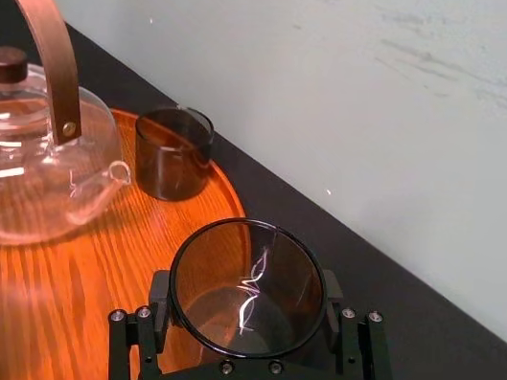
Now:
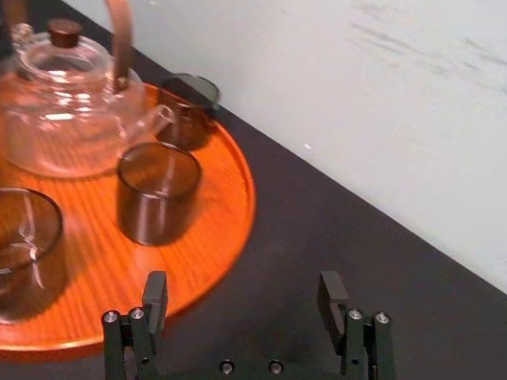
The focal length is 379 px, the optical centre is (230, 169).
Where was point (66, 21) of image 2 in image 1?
[9, 49]
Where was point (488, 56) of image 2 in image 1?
out of view
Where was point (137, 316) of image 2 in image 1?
on the gripper
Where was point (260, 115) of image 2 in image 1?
[271, 150]
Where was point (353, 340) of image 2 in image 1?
on the gripper
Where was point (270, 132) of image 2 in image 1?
[284, 171]
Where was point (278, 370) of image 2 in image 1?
on the gripper
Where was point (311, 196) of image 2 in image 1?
[332, 259]
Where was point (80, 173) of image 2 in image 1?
[31, 240]
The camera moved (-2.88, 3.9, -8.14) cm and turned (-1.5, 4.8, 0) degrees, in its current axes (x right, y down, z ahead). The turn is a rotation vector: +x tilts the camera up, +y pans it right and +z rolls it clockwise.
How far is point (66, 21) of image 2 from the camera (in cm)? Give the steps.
Match in image 1: (9, 49)
Lens distortion: small
With the camera's turn undone = (9, 49) rotated by (1.5, -4.8, 0) degrees = (-38, 31)
Disparity in x = -38 − 66 = -104 px
Pixels from centre = -38 − 230 = -268 px
Depth = (focal length × move right − pixels from centre × move ahead) ÷ disparity = (379 × (-2.88) − (-268) × (-8.14)) ÷ (-104) = (-1091.52 − 2181.52) ÷ (-104) = -3273.04 ÷ (-104) = 31.5 cm
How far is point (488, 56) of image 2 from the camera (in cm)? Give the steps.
Match in image 1: out of view, so can't triangulate
Depth ≈ 30.9 cm
